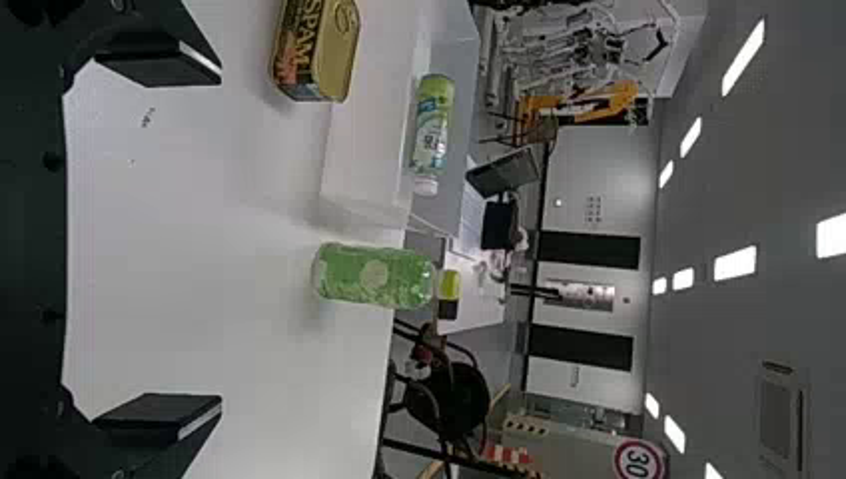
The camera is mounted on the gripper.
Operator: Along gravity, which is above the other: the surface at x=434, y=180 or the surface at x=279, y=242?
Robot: The surface at x=434, y=180
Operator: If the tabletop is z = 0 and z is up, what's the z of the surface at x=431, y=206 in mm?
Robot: 48 mm
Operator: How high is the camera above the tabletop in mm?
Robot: 256 mm
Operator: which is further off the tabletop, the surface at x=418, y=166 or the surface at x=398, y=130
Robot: The surface at x=398, y=130
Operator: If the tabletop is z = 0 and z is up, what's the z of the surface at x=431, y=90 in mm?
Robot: 43 mm
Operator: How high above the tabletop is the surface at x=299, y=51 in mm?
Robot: 29 mm
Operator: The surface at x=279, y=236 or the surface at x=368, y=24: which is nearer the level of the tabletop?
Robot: The surface at x=279, y=236
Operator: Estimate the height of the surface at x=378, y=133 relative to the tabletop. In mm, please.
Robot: 69 mm
